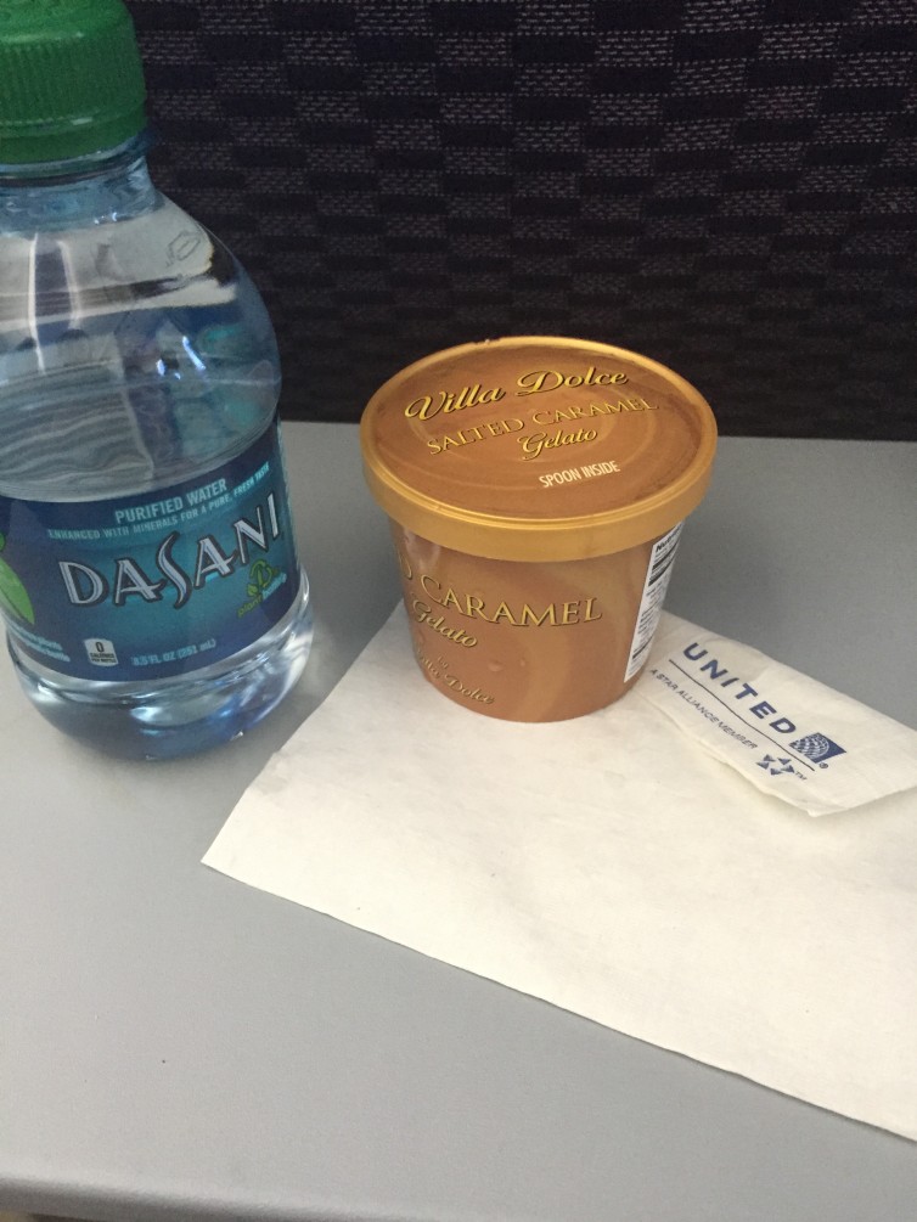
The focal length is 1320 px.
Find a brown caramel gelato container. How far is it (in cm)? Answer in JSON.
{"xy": [536, 516], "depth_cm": 24.4}
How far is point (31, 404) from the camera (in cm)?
28.1
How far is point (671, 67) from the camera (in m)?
0.291
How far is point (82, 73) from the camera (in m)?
0.211
